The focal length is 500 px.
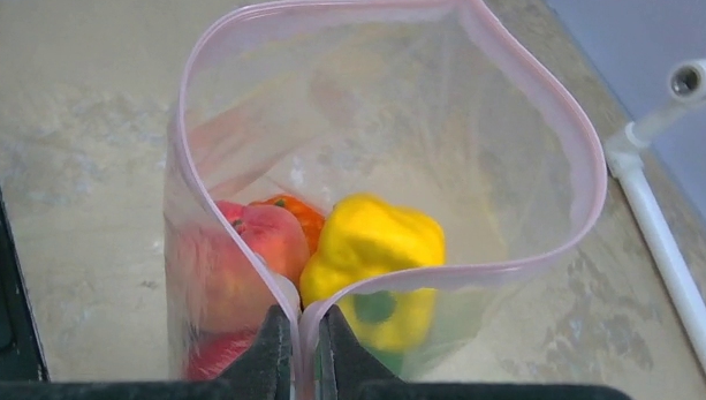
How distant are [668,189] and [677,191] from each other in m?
0.014

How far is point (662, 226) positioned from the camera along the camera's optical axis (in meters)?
0.575

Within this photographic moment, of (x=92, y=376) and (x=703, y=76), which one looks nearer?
(x=92, y=376)

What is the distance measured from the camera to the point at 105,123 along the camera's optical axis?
465mm

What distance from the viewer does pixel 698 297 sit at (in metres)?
0.544

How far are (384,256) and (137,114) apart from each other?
355mm

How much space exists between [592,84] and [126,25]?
0.578m

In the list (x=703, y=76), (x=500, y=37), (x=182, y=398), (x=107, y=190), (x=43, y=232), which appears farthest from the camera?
(x=703, y=76)

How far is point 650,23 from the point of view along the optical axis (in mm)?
649

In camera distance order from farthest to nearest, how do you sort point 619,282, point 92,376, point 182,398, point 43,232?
point 619,282, point 43,232, point 92,376, point 182,398

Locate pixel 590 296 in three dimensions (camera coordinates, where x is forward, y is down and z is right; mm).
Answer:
(538, 102, 247)

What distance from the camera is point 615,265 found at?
564 millimetres

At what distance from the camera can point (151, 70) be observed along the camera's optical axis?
50.3 cm

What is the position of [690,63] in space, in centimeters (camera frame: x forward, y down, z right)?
(48.6, -12.5, 31.0)

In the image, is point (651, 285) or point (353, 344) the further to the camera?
point (651, 285)

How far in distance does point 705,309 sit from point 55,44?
2.362 feet

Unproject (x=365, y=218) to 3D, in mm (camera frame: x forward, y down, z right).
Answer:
(232, 9, 5)

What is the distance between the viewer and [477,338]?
48.2 cm

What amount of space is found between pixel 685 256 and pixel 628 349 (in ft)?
0.507

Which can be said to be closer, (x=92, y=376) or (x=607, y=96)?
(x=92, y=376)

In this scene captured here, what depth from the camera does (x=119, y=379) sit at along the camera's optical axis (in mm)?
379

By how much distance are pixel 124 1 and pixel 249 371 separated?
0.562 meters

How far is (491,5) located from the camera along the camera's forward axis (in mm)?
693
